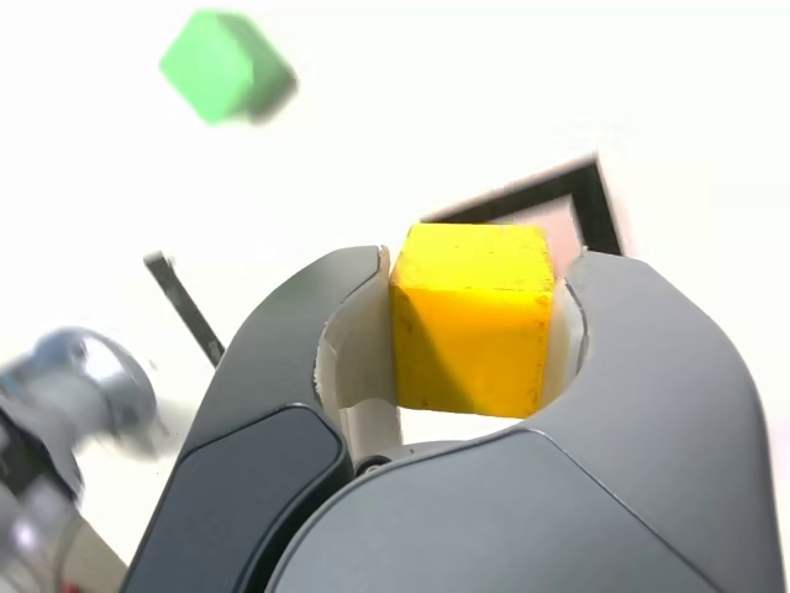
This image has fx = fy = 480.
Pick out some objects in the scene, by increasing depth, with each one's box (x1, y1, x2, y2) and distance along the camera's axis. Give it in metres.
green cube: [160, 10, 295, 124]; 0.214 m
black strip: [423, 159, 623, 256]; 0.247 m
black strip: [144, 253, 225, 367]; 0.327 m

